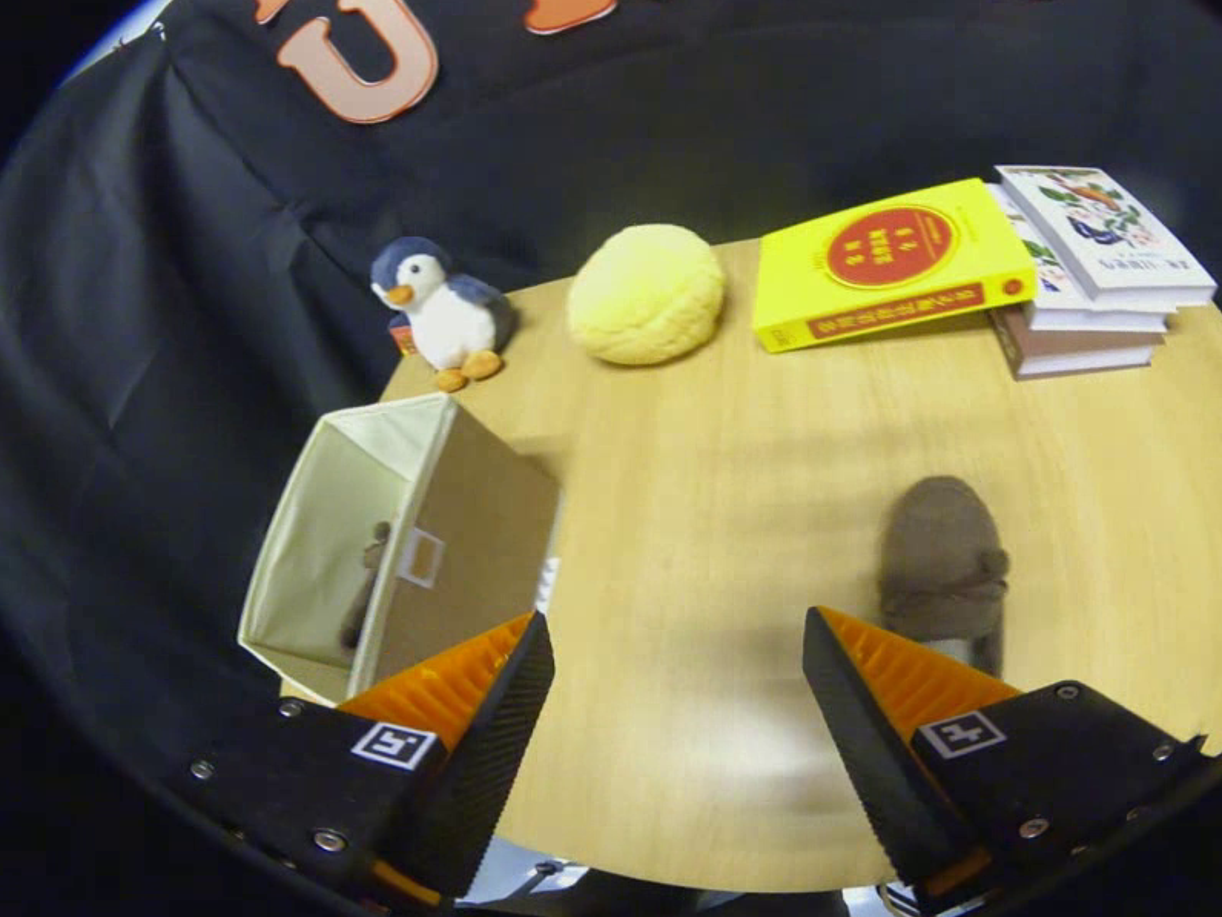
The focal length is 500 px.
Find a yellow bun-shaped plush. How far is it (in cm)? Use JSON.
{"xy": [642, 306], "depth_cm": 45.7}
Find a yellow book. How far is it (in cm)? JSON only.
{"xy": [915, 255], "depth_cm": 40.0}
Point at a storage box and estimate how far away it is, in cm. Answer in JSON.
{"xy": [485, 513], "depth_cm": 36.1}
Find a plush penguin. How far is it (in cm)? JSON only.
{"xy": [458, 309], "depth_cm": 57.6}
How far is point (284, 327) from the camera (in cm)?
80.2
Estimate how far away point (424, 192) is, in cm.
71.4
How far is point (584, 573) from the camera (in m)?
0.41
